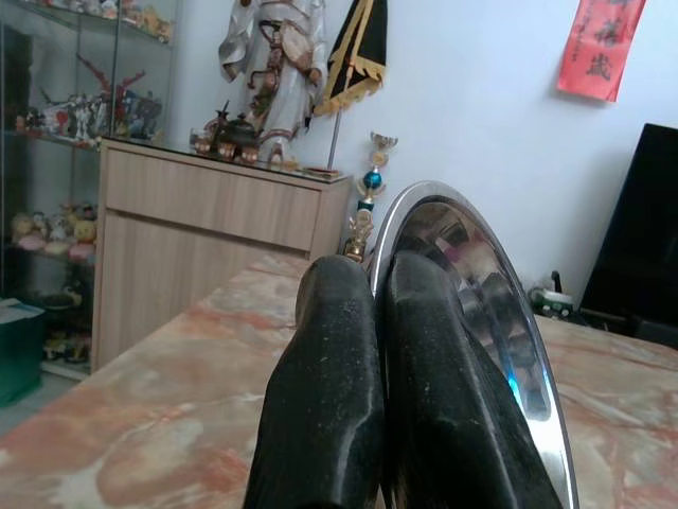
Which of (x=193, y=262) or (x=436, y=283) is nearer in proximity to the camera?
(x=436, y=283)

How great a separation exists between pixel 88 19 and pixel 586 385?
161.0 centimetres

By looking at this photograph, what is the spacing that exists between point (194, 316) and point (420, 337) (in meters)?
0.545

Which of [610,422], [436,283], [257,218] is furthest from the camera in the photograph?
[257,218]

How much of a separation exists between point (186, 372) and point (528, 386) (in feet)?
1.146

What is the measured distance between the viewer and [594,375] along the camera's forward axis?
648mm

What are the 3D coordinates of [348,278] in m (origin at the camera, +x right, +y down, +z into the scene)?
(0.001, 0.005, 0.085)

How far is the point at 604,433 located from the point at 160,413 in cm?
47.9

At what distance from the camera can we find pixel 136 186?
104.8 centimetres

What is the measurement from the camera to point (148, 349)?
1.524ft

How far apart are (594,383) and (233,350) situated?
0.514 meters

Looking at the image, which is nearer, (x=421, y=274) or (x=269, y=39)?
(x=421, y=274)

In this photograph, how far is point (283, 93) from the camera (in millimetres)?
1250

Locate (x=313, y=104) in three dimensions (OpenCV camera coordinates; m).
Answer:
(-0.102, -0.485, 1.391)

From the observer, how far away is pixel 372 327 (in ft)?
0.233

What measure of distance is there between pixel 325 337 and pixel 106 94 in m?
1.589

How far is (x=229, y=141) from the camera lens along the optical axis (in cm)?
107.0

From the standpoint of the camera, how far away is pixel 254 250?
1.052 metres

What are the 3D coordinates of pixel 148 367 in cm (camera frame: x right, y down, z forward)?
(-19.8, 11.6, 43.2)

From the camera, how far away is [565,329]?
86.2 centimetres

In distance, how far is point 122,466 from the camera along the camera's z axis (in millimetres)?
307

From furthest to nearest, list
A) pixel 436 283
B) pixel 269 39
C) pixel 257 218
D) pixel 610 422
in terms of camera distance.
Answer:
pixel 269 39, pixel 257 218, pixel 610 422, pixel 436 283
